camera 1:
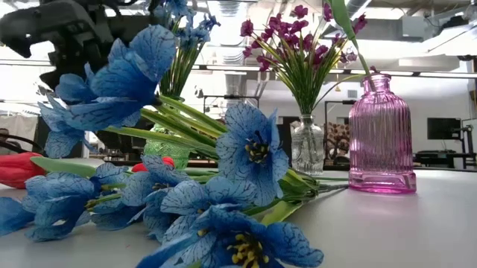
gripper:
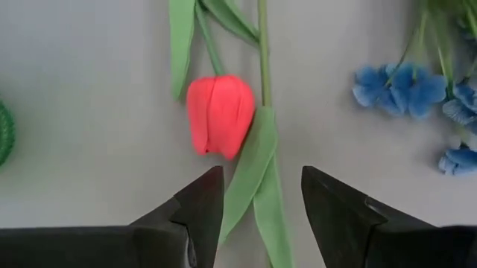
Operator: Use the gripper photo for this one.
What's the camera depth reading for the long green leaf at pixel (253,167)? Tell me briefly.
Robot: From the lens, the long green leaf at pixel (253,167) is about 13.8 cm away.
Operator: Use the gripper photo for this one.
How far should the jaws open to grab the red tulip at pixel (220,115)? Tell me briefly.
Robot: The physical width of the red tulip at pixel (220,115) comes out to 3.4 cm.
